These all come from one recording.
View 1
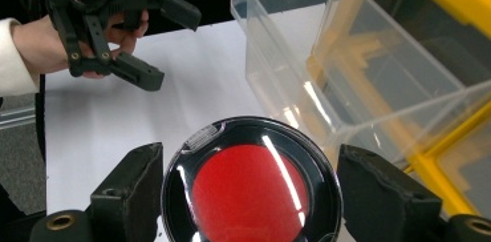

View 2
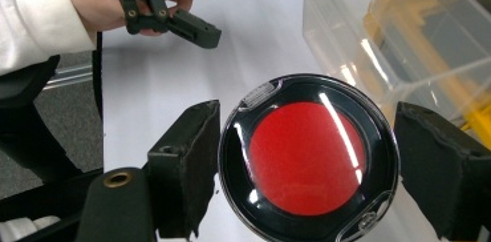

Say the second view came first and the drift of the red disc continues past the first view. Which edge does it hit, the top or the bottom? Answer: The bottom.
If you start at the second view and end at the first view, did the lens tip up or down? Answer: Up.
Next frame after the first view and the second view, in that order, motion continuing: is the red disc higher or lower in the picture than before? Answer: Higher.
